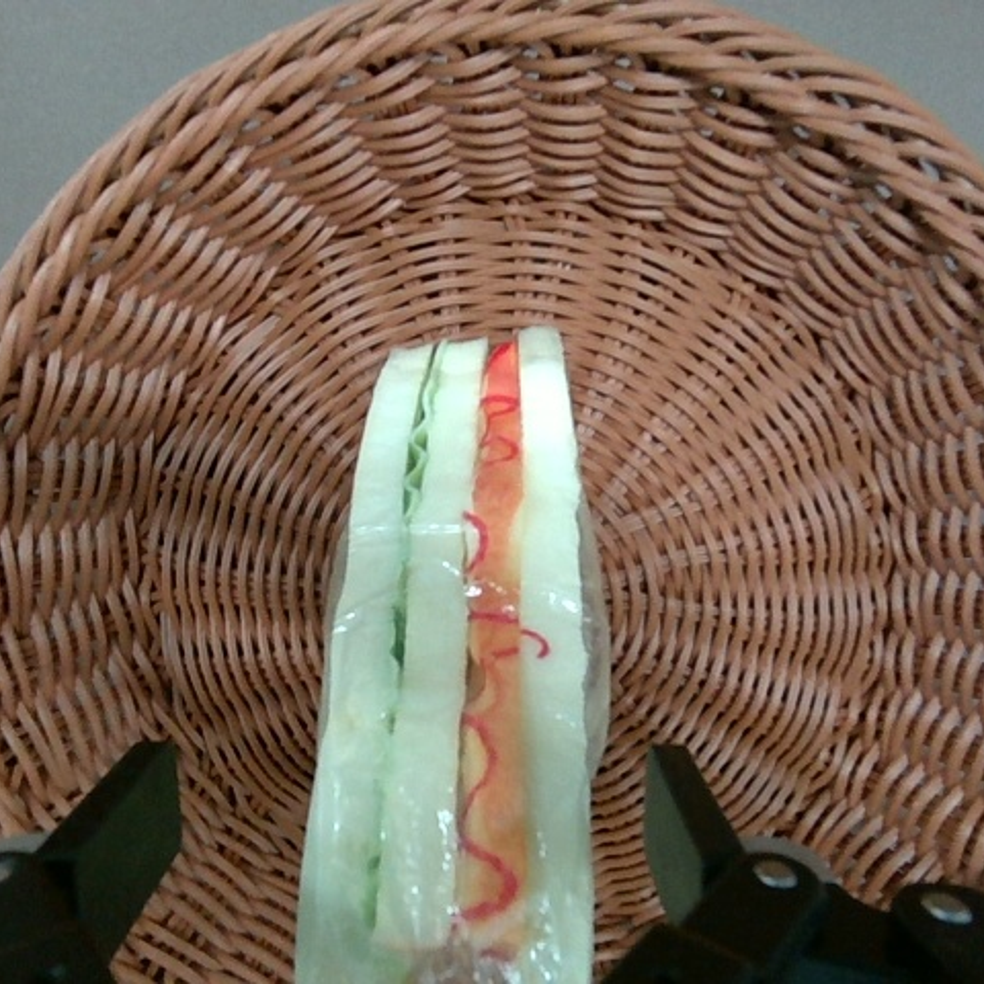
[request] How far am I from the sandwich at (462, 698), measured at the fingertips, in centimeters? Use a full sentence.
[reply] The Euclidean distance from the gripper fingertips to the sandwich at (462, 698) is 2.7 cm.
